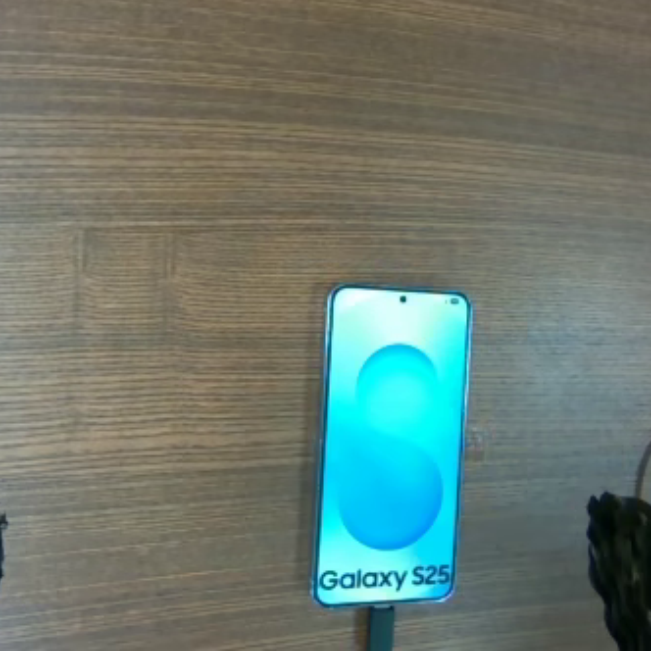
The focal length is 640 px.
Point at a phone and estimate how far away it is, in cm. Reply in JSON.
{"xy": [397, 328], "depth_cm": 29.3}
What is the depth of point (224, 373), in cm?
28.0
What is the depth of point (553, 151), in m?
0.33
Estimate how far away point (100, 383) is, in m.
0.27
